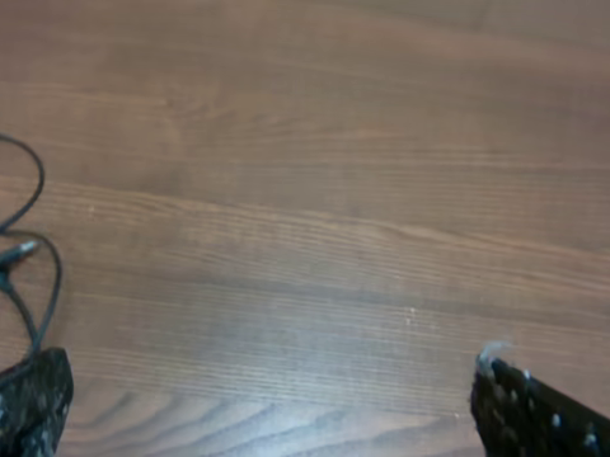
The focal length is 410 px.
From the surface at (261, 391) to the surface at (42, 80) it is 36.8 cm.
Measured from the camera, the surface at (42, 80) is 39.5 cm away.
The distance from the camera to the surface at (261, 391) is 27.8 cm.
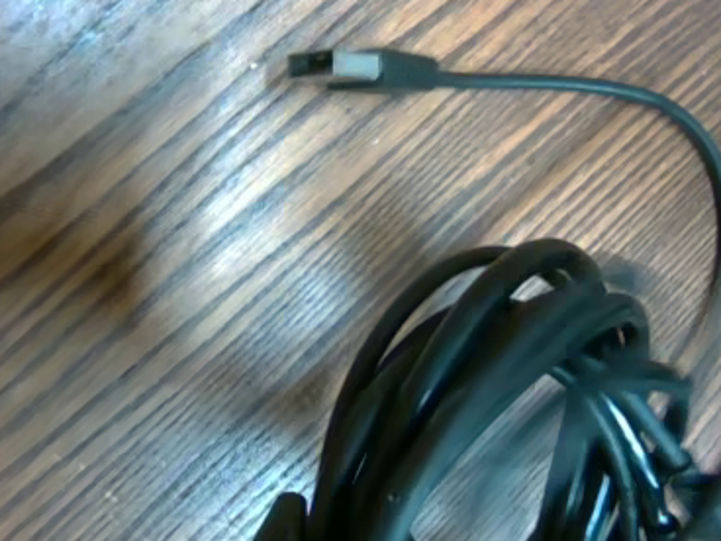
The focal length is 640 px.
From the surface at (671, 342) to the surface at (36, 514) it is 18.2 cm.
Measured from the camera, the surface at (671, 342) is 20.0 cm away.
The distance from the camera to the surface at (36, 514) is 13.0 cm.
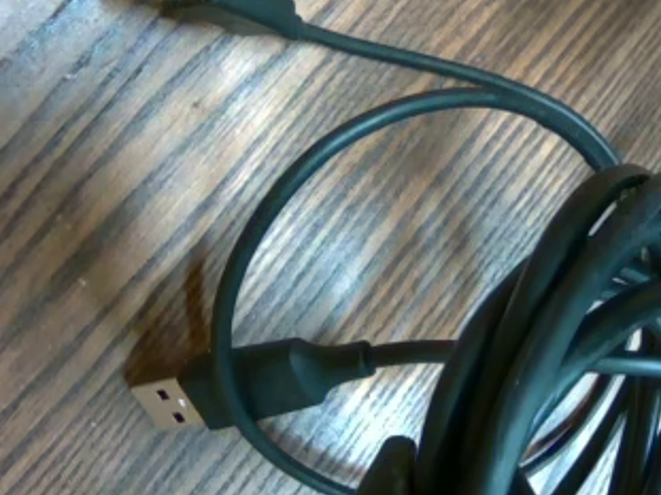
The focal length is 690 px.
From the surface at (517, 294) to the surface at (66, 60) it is 9.5 cm.
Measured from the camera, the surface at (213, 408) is 14.2 cm away.
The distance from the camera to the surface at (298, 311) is 15.7 cm.
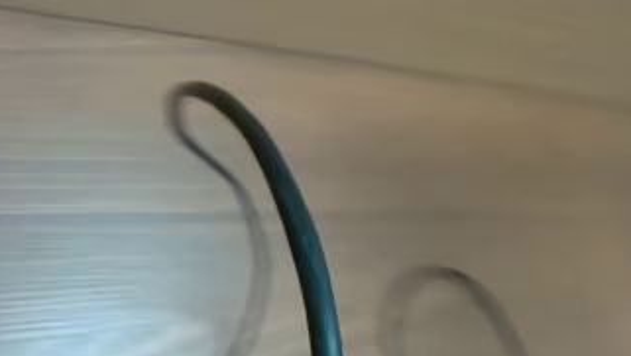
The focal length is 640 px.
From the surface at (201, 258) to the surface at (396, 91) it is 30.2 cm.
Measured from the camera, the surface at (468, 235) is 68.4 cm away.
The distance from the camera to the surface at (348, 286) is 58.3 cm.
